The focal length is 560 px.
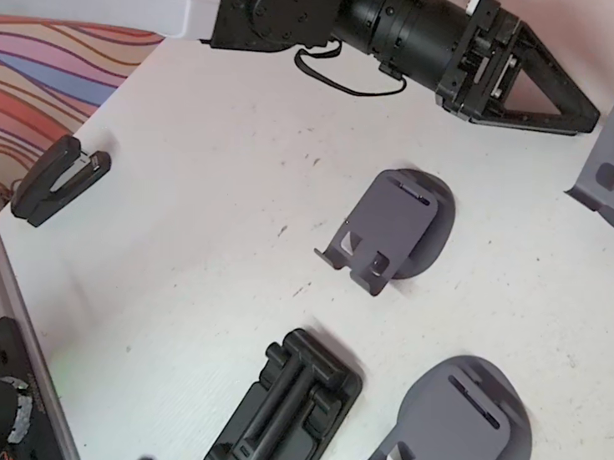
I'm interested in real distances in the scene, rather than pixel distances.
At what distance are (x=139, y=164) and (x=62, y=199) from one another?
0.093 m

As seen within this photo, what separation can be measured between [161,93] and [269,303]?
0.989 ft

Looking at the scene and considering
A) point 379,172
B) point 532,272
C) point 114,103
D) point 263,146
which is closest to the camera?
point 532,272

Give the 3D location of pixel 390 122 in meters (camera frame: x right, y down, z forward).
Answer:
(0.075, -0.089, 0.480)

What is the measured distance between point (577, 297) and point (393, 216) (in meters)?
0.140

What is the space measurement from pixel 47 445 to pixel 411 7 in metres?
0.441

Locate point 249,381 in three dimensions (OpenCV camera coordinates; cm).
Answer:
(-3.9, 10.6, 45.6)

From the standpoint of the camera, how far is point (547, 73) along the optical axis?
349 mm

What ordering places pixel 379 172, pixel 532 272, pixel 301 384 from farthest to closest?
1. pixel 379 172
2. pixel 301 384
3. pixel 532 272

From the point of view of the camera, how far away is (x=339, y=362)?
0.412 meters

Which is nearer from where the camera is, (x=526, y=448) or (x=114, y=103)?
(x=526, y=448)

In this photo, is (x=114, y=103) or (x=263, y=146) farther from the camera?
(x=114, y=103)

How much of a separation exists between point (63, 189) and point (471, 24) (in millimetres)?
481

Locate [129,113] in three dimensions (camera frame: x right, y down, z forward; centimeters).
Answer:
(-19.4, -12.7, 67.0)

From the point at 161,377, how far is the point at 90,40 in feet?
1.343

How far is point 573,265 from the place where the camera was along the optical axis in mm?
358

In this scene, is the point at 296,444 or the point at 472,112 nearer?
the point at 472,112

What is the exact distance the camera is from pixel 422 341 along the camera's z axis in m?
0.394

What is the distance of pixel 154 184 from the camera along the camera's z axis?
0.600m

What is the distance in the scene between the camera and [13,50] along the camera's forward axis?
680 millimetres

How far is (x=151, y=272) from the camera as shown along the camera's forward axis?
1.816 feet

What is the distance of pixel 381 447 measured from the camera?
36.5 cm

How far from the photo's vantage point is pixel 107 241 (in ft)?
1.976
